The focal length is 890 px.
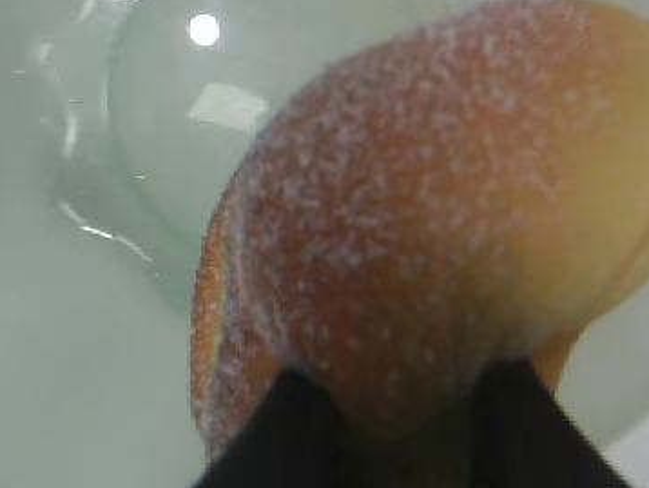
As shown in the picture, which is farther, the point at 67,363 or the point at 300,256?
the point at 67,363

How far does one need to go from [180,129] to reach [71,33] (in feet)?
0.121

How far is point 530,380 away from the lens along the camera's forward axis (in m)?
0.103

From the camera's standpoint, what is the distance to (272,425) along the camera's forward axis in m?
0.096

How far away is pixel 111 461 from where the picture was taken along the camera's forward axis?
23.5cm

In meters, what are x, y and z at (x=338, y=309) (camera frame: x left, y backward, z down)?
(-0.001, -0.092, 0.007)

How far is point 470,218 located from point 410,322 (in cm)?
1.2

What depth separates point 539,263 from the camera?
0.306 feet

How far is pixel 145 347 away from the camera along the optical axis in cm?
24.2

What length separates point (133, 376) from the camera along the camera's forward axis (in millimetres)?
239

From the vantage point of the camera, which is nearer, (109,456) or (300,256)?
(300,256)

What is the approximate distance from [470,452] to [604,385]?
0.164 m

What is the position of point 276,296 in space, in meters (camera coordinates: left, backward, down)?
(0.005, -0.096, 0.006)

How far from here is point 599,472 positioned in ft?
0.279

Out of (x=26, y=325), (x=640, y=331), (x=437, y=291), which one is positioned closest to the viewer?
(x=437, y=291)

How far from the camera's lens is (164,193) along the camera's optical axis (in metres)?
0.246

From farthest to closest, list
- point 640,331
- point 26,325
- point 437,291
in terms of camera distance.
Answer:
point 640,331
point 26,325
point 437,291

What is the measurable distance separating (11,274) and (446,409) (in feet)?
0.520

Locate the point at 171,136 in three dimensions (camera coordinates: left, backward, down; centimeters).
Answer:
(4.1, -24.2, -2.9)

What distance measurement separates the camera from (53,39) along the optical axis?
0.767 ft

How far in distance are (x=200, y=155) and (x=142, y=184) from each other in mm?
18

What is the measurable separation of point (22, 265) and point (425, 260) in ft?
0.530
